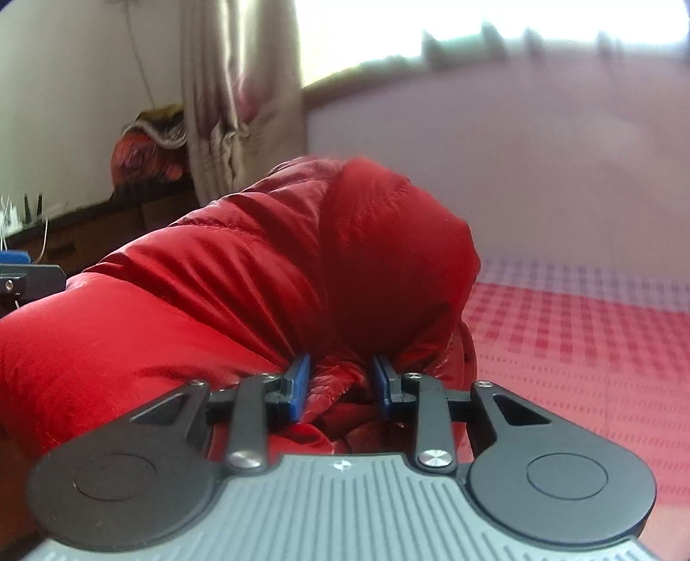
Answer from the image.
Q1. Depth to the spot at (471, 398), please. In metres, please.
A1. 0.087 m

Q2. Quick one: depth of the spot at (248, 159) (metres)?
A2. 0.743 m

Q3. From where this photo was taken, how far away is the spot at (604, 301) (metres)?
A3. 0.296 m

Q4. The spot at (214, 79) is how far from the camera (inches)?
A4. 25.1 in

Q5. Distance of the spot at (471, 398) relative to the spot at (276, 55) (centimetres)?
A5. 88.9 cm

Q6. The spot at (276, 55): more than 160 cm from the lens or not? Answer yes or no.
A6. no

